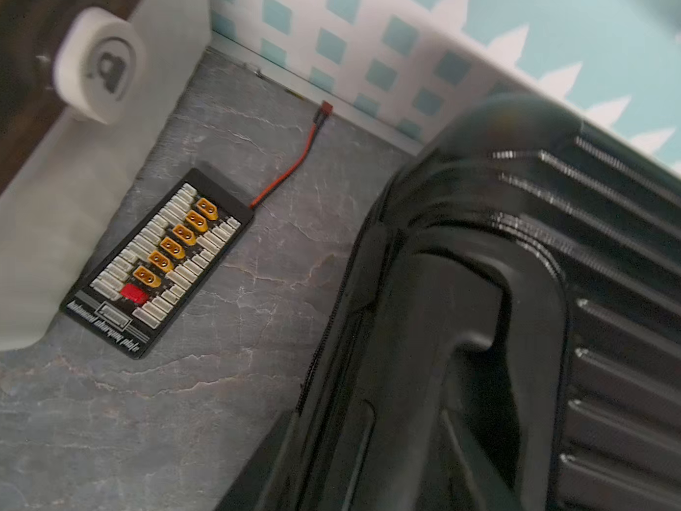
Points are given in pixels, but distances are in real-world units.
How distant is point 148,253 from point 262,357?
0.12 metres

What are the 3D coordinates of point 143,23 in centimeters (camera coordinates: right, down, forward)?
(-12.1, -13.5, 21.1)

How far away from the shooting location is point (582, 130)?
0.17 m

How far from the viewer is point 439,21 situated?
279 mm

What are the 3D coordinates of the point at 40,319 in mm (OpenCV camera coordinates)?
(-204, 41, 243)

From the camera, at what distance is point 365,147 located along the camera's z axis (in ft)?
1.22

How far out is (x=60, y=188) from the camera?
7.91 inches

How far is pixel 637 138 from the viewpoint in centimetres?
31.2

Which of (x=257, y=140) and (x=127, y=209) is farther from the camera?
(x=257, y=140)

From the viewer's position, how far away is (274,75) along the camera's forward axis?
1.198 feet

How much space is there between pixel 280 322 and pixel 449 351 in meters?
0.21

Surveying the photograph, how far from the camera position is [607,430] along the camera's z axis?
129 millimetres

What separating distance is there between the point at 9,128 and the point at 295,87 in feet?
0.87

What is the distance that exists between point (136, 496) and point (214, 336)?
115 mm

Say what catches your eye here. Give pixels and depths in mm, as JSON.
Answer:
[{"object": "black connector board", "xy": [161, 259], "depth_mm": 274}, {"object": "side handle", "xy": [477, 325], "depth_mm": 129}]

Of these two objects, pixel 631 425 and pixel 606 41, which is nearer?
pixel 631 425

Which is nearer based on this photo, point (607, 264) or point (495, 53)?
point (607, 264)

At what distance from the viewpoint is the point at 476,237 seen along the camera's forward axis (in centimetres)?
13.8
